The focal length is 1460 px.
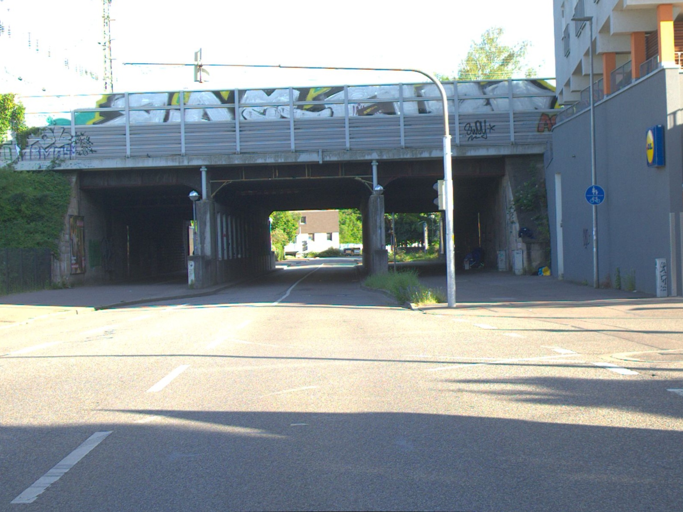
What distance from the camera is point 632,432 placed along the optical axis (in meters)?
11.4

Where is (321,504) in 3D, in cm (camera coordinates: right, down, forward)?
(-12, 144, 856)

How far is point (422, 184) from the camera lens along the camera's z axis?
76.6m

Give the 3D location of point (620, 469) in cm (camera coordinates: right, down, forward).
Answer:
(183, 139, 960)

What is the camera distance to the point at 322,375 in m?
16.5

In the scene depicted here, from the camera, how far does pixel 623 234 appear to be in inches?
1709

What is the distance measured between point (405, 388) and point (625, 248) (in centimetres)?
2942

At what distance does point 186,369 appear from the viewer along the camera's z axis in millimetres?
17821

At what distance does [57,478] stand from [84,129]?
58519 mm

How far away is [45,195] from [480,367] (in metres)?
49.3

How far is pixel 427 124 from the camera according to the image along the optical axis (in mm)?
66684

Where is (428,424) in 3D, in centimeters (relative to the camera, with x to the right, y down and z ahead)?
(71, 137, 1191)

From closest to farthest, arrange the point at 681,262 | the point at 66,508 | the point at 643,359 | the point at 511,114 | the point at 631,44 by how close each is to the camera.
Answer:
the point at 66,508, the point at 643,359, the point at 681,262, the point at 631,44, the point at 511,114

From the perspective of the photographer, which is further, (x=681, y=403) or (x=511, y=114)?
(x=511, y=114)

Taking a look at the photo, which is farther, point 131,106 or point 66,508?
point 131,106

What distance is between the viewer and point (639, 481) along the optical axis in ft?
30.3

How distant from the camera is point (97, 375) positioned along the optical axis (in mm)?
17592

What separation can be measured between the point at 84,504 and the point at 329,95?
58.8 m

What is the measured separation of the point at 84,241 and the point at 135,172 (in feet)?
16.2

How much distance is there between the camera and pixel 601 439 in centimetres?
1096

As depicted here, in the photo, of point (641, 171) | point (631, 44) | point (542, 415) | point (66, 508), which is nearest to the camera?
point (66, 508)

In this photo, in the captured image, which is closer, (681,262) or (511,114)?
(681,262)

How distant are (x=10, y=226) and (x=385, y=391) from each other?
49.8m
